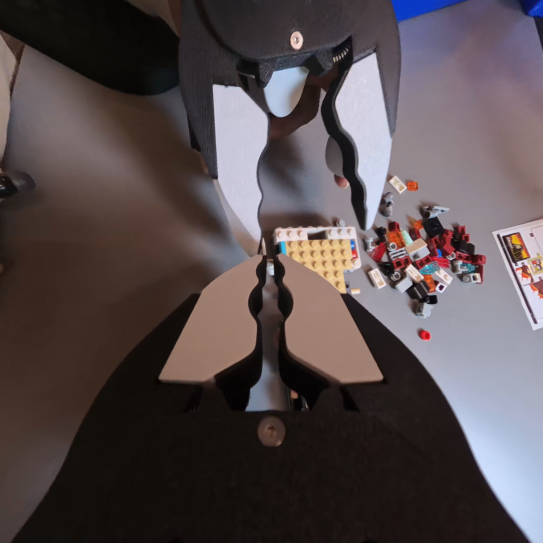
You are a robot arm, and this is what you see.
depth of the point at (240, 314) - 0.085 metres.
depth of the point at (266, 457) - 0.045 metres.
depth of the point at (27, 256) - 0.154 metres.
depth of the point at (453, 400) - 0.185 metres.
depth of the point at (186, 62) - 0.100 metres.
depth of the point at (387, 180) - 0.217 metres.
